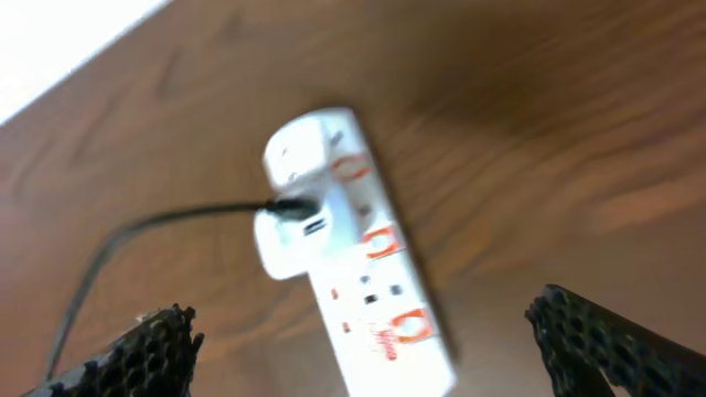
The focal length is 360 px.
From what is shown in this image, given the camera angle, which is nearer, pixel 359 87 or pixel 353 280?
pixel 353 280

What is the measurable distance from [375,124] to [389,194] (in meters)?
0.054

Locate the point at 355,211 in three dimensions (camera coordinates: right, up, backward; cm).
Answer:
(0.4, -0.9, -23.4)

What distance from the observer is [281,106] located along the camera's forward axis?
29.5 cm

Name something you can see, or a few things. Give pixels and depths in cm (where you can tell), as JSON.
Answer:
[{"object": "power strip", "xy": [364, 275], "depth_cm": 22.6}, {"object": "black cable", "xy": [139, 225]}]

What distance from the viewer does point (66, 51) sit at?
386 millimetres

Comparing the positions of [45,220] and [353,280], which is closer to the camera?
[353,280]

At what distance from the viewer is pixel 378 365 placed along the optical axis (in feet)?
0.706

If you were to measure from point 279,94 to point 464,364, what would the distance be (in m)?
0.242

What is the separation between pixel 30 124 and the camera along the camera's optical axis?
422 millimetres

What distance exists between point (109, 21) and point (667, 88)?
0.478 meters

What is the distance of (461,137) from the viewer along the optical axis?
9.42 inches

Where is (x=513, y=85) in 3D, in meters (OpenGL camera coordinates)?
(0.107, 0.072, -0.231)

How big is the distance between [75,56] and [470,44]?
420 millimetres

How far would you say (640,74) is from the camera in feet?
0.677

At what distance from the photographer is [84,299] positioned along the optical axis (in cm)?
35.5

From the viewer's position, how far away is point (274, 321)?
0.901 ft

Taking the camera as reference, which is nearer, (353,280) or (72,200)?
(353,280)
